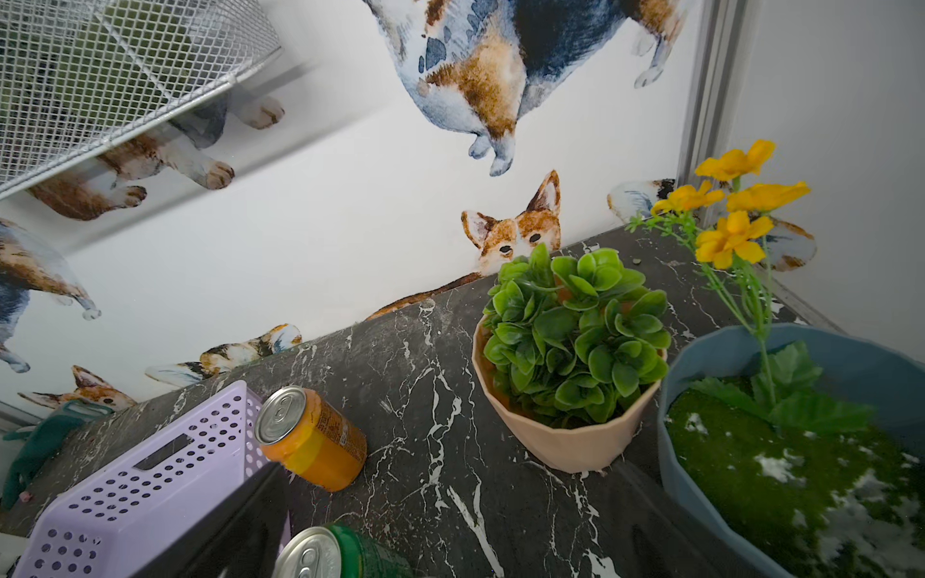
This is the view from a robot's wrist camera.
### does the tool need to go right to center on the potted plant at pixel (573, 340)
yes

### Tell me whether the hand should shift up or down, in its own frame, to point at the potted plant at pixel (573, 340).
You'd move down.

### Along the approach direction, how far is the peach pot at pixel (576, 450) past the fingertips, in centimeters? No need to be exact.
Roughly 10 centimeters.

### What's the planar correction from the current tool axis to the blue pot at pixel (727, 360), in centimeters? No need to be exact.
The alignment correction needed for the blue pot at pixel (727, 360) in the gripper's frame is 19 centimeters right and 5 centimeters down.

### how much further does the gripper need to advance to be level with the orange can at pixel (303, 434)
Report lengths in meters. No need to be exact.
0.15 meters or so.

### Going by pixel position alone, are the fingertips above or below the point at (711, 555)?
In the shot, the fingertips are above the point at (711, 555).

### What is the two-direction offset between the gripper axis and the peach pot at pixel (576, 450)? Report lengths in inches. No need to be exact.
The gripper should go 3 inches right and 4 inches down.

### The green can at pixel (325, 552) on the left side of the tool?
yes

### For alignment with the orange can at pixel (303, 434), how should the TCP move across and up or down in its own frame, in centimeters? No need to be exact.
It's 13 centimeters left and 15 centimeters down.

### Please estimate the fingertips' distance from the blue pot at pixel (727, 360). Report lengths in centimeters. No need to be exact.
Roughly 23 centimeters.

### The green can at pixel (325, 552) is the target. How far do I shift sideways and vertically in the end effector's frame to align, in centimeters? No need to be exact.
The alignment correction needed for the green can at pixel (325, 552) in the gripper's frame is 8 centimeters left and 15 centimeters down.

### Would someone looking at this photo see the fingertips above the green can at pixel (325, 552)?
Yes.

